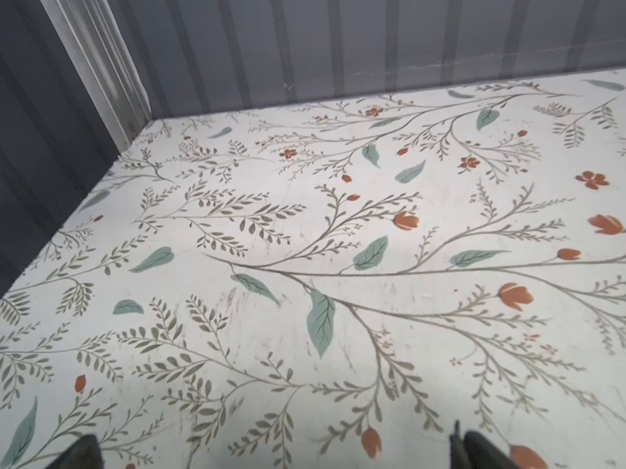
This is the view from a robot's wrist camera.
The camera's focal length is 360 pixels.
So how far away from us is pixel 618,165 in this picture? [cm]
Answer: 25.3 cm
Work out how far pixel 262,449 is from the camera's viewpoint. [cm]
Answer: 15.2 cm
Need to know the nearer one: pixel 235,420 or pixel 92,340.
Answer: pixel 235,420
Check which of pixel 231,75 and pixel 401,230 is farther from the camera.
Answer: pixel 231,75
Range to pixel 588,206? [cm]
Answer: 23.1 cm
Please estimate how far pixel 92,340 lies from pixel 618,165. [cm]
Answer: 34.6 cm
Determine the distance from pixel 262,449 to pixel 235,420. [cm]
Answer: 1.8 cm
